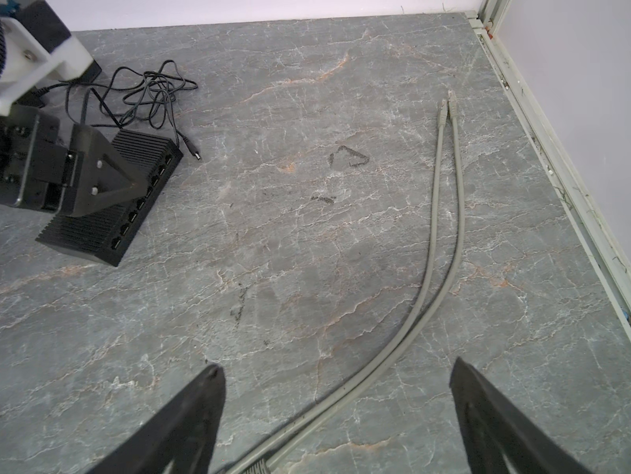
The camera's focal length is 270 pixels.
Query: Find the depth of the surface at <410, 206>.
Result: Its depth is about 288 millimeters.
Query: Find the depth of the surface at <415, 167>.
Result: Its depth is about 308 millimeters.
Query: Find the depth of the surface at <40, 258>.
Result: Its depth is about 300 millimeters.
Query: Find the depth of the surface at <390, 112>.
Result: Its depth is about 347 millimeters.
Query: Find the depth of the surface at <407, 142>.
Result: Its depth is about 325 millimeters.
Query: Find the depth of the surface at <513, 178>.
Result: Its depth is about 291 millimeters.
Query: How far away from the viewer does the surface at <558, 343> sit?
Result: About 221 millimeters.
